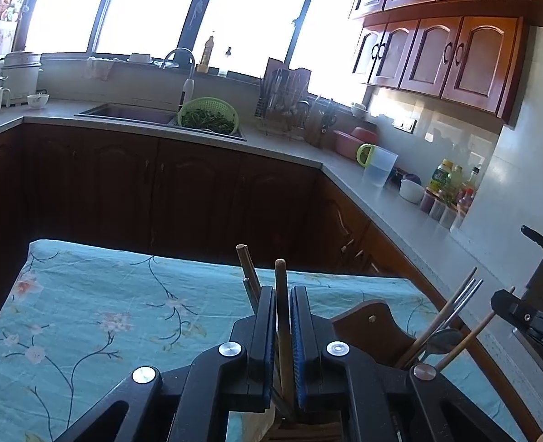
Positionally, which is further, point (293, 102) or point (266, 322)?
point (293, 102)

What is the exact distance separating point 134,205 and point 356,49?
160.1 cm

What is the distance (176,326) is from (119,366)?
0.097 m

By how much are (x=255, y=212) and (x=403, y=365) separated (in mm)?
1119

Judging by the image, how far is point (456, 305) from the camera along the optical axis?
205 millimetres

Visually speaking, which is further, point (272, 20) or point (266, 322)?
point (272, 20)

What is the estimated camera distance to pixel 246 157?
3.802 feet

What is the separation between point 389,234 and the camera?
756mm

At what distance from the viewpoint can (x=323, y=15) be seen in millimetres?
1512

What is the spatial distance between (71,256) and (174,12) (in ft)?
5.563

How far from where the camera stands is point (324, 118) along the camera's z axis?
4.974 feet

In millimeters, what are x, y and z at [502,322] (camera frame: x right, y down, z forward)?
(502, 224, 429)

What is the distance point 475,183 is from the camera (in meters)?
0.982

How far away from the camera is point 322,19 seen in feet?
5.004

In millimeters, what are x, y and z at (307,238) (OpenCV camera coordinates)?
(165, 79, 1285)

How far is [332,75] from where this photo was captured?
172.6 centimetres

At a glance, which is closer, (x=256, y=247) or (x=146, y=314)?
(x=146, y=314)

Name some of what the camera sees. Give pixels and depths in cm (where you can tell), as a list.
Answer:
- green colander [208, 117]: 130.2 cm
- grey counter [395, 203]
- wooden utensil holder [293, 433]: 15.2 cm
- wooden chopstick [282, 313]
- teal floral cloth [110, 313]: 30.9 cm
- jug [379, 166]: 114.5 cm
